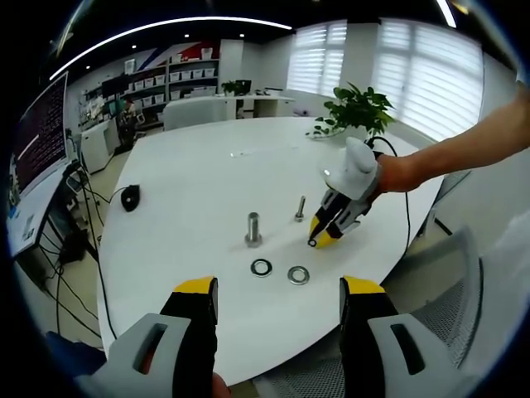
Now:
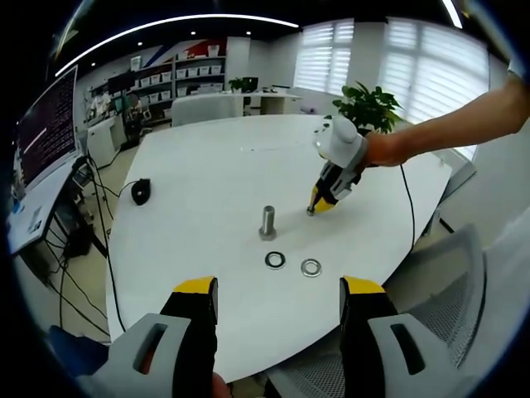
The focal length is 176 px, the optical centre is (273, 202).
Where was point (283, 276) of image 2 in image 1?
[270, 284]
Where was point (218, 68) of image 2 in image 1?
[211, 71]
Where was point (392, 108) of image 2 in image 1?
[385, 108]
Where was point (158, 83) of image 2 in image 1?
[152, 86]
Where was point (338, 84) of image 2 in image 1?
[330, 85]
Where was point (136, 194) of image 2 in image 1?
[125, 200]
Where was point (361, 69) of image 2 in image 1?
[354, 70]
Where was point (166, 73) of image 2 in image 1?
[160, 76]
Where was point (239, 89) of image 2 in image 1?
[232, 92]
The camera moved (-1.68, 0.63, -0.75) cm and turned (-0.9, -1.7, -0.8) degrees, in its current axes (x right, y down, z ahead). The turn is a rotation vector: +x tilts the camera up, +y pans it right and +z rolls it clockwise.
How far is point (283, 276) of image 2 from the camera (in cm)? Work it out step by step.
In image 1: (270, 284)
Lens distortion: too large to triangulate
Depth ≈ 27.0 cm
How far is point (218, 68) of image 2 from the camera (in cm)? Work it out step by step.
In image 1: (211, 71)
Lens distortion: too large to triangulate
Depth ≈ 334.7 cm
